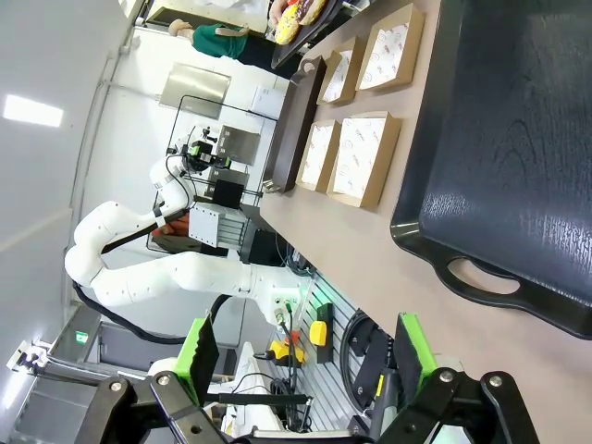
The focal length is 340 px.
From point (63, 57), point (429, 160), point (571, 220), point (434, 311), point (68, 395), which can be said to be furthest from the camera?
point (68, 395)

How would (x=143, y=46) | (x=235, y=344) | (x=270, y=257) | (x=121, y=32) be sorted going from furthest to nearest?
(x=235, y=344) > (x=143, y=46) > (x=121, y=32) > (x=270, y=257)

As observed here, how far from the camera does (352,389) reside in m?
0.65

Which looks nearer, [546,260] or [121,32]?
[546,260]

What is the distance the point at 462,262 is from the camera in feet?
0.99

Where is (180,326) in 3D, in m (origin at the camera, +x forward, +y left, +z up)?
(4.240, 1.575, -1.313)

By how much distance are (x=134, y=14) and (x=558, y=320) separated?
470.2 cm

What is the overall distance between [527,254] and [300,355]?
78.2cm

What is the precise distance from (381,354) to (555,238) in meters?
0.46

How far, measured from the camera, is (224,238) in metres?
2.09

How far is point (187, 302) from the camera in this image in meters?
4.19

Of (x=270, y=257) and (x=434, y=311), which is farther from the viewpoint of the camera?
(x=270, y=257)

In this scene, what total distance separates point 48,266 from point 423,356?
12.847 feet

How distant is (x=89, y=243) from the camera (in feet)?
2.73

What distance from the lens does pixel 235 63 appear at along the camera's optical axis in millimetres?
3840

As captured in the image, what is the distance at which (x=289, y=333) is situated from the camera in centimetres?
93.8

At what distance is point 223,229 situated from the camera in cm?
207.4

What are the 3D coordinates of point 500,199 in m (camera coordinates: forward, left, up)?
(0.270, -0.189, 0.028)

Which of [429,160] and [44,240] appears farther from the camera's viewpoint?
[44,240]

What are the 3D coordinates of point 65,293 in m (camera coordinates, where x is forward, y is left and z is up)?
(3.496, 2.946, -0.818)

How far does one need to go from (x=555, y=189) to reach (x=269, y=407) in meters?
0.97

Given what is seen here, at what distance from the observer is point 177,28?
2.41 meters

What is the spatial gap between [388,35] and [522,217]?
0.42 m
